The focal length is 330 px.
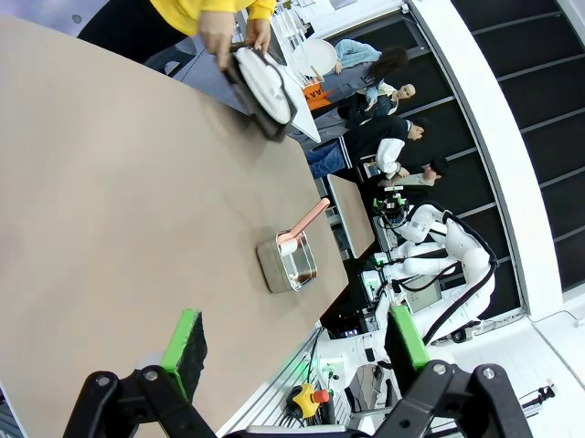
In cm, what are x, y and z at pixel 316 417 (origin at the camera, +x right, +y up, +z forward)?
(7.9, -59.3, 89.8)

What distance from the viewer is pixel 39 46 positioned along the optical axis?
296mm

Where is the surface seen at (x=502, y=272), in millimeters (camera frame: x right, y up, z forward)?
(2985, -680, 4007)

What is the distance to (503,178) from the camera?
376.2cm

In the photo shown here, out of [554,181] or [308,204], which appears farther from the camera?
[554,181]

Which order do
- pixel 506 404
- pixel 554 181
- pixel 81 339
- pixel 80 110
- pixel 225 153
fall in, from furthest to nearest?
pixel 554 181
pixel 225 153
pixel 80 110
pixel 81 339
pixel 506 404

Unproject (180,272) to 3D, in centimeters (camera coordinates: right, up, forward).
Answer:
(-15.6, -6.8, 44.9)

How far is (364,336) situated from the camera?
1086mm

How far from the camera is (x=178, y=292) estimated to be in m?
0.432

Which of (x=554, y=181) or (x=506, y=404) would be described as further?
(x=554, y=181)

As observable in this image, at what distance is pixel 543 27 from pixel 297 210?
17.429ft

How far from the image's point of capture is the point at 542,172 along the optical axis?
139.33 inches

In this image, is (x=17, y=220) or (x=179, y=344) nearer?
(x=179, y=344)

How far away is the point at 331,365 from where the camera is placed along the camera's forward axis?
1069mm

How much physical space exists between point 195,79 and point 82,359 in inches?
100.79

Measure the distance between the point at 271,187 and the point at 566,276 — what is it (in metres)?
4.770

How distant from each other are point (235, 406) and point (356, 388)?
3.671 feet

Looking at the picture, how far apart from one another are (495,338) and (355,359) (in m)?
3.823

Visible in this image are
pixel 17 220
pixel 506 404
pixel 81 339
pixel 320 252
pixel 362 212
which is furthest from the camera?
pixel 362 212

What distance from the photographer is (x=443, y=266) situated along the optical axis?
1.918 metres

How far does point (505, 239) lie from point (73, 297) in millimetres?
4900

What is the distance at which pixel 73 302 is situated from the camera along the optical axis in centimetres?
27.9

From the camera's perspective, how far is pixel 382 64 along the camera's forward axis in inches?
107.53
